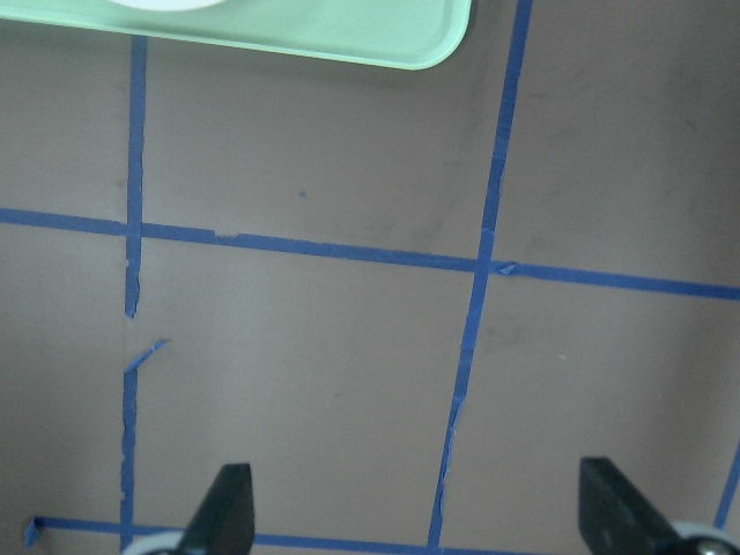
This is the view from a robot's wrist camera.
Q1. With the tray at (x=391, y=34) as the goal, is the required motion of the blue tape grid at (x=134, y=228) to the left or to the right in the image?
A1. right

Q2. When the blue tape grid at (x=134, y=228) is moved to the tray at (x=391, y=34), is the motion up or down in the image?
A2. up

